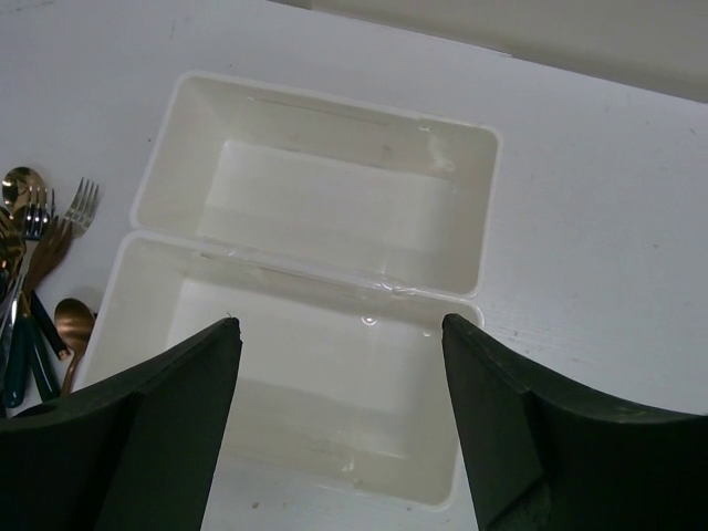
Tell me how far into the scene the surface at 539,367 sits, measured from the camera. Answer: about 3.8 in
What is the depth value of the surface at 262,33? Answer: about 18.4 in
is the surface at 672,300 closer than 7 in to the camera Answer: no
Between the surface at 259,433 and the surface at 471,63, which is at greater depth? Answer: the surface at 471,63
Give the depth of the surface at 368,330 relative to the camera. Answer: about 15.4 in
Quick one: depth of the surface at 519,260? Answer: about 16.2 in
